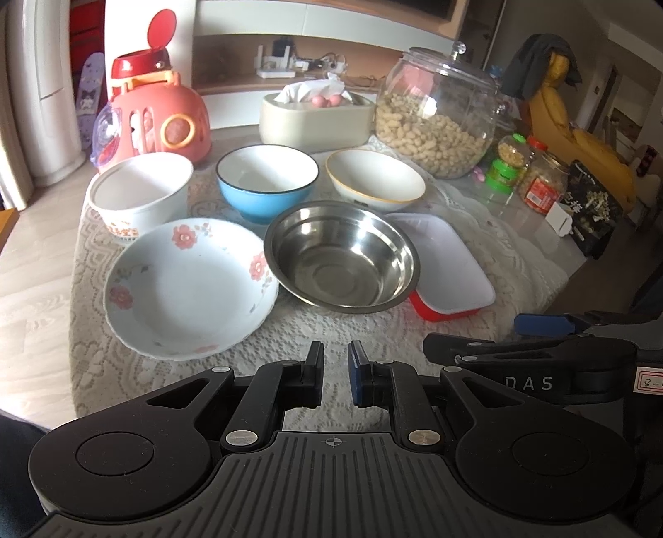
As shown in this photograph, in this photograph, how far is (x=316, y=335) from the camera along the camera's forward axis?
0.317 m

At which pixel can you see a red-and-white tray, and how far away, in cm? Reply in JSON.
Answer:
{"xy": [445, 264], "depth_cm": 42.7}

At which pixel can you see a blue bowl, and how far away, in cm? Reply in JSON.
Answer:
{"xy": [267, 180], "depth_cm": 45.0}

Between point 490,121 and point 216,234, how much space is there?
57.4cm

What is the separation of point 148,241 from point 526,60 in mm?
1742

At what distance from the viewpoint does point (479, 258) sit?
44.9 cm

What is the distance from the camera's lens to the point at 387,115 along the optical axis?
1.864ft

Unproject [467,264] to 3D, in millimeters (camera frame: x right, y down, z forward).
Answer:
(188, -12, 405)

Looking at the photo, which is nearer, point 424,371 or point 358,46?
point 424,371

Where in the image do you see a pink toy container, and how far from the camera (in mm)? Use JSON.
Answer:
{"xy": [160, 119], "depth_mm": 379}

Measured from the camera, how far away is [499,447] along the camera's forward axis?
52 millimetres

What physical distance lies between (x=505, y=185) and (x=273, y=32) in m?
1.389

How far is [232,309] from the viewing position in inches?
12.20

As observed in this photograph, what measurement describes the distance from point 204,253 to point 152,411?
310 mm

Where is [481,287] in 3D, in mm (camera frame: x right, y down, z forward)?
(197, 18, 377)

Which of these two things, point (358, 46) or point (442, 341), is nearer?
point (442, 341)

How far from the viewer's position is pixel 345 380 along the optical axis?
287 millimetres

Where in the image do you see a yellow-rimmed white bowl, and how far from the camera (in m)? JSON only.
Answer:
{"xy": [374, 178], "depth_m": 0.499}

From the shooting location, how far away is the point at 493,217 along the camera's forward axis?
56.1cm

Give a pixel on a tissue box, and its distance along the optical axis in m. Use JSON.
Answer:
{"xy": [315, 119], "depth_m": 0.522}

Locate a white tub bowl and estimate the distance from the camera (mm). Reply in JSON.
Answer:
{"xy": [139, 196], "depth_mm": 374}

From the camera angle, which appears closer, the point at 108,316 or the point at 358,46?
the point at 108,316

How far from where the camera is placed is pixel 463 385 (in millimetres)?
81
